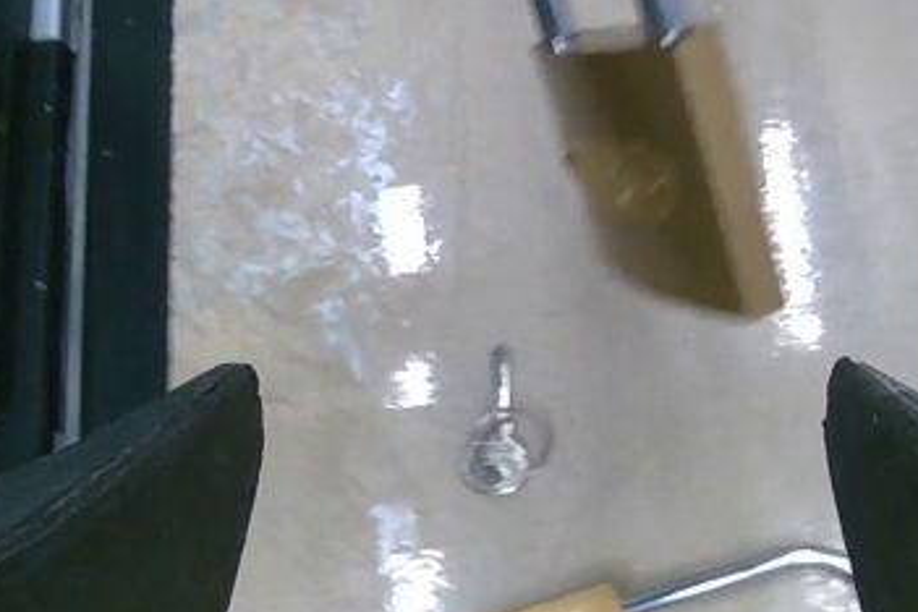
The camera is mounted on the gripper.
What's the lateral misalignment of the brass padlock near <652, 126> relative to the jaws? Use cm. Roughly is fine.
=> right by 2 centimetres
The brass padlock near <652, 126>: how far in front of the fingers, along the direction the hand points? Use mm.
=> 43 millimetres
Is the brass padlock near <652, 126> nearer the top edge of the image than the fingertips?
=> yes
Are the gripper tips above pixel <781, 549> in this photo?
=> yes
